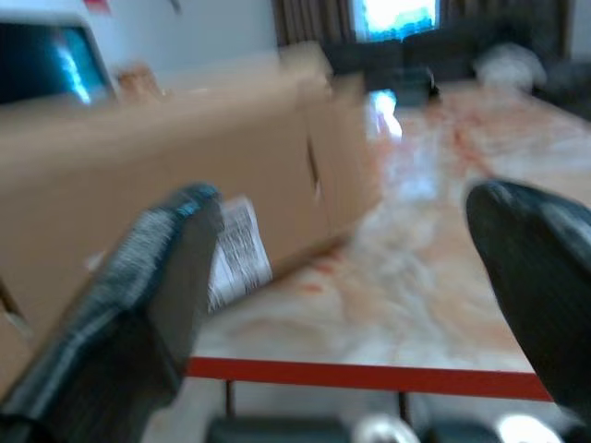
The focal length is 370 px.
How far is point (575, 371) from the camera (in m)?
0.064
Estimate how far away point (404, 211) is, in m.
0.306
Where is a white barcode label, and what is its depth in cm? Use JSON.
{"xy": [241, 268], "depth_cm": 25.3}
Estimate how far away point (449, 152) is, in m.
0.445
